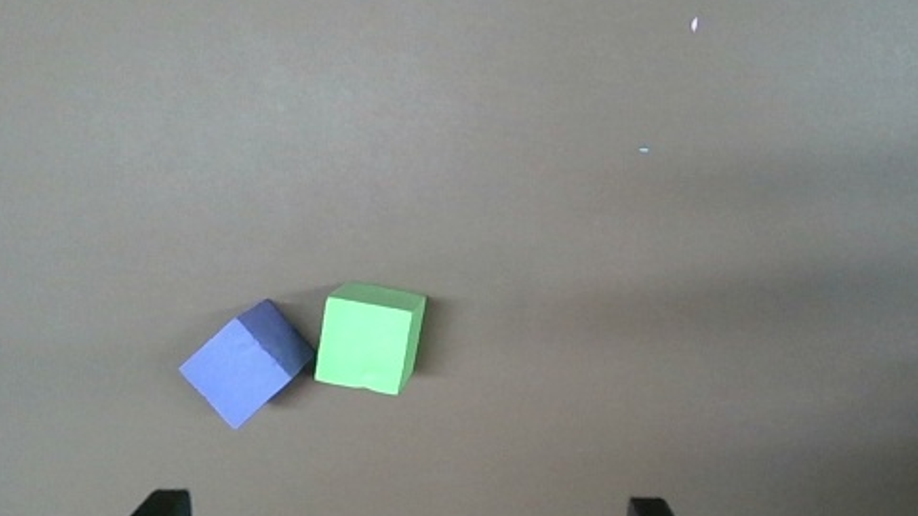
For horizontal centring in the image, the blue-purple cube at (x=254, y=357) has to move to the right.
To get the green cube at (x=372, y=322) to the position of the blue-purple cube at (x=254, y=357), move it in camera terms 8 centimetres left, 3 centimetres down and 1 centimetre forward.
